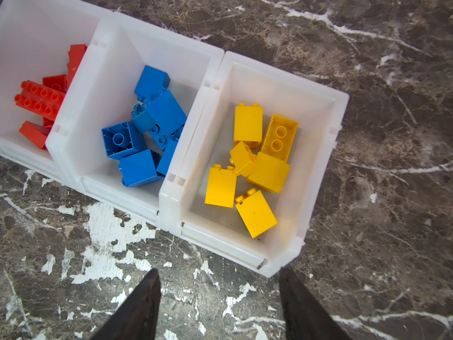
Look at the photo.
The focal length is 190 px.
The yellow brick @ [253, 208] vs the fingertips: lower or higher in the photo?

Higher

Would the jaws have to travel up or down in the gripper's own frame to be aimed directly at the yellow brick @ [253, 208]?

Down

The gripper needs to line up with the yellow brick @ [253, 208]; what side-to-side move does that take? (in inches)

Right: 1.6 inches

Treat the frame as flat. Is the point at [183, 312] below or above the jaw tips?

Below

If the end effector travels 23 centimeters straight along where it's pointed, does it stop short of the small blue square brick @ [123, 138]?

Nope

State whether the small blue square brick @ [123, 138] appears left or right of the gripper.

Left

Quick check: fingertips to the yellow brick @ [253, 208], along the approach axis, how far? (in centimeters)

10.7 centimeters

